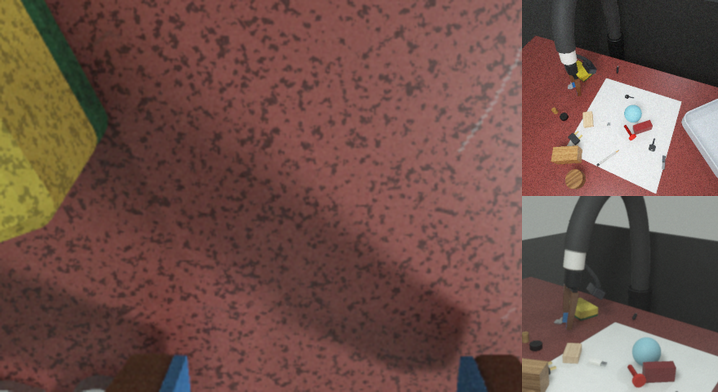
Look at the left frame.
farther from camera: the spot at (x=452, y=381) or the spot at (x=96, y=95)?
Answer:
The spot at (x=452, y=381) is farther.
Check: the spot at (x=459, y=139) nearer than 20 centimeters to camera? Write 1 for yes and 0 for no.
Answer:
1
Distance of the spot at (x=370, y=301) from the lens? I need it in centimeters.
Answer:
I'd say 10.7 centimeters.
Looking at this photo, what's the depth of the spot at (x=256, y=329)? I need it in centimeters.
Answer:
Its depth is about 11.0 centimeters.
